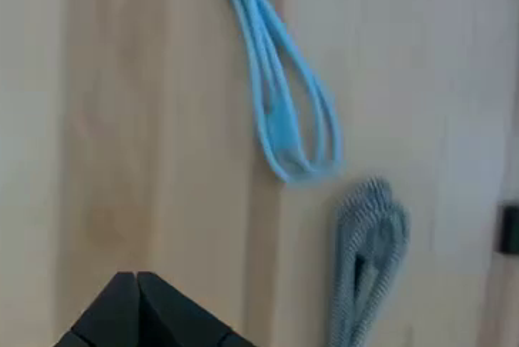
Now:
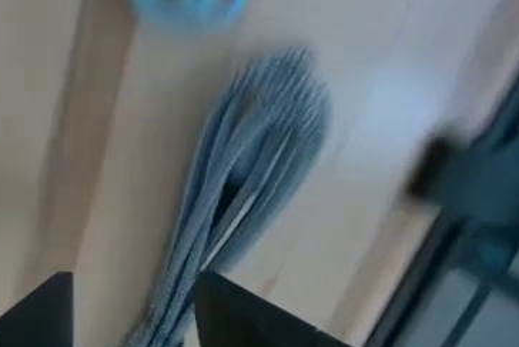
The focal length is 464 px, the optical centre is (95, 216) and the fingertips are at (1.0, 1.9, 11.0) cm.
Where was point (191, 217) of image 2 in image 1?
[340, 287]
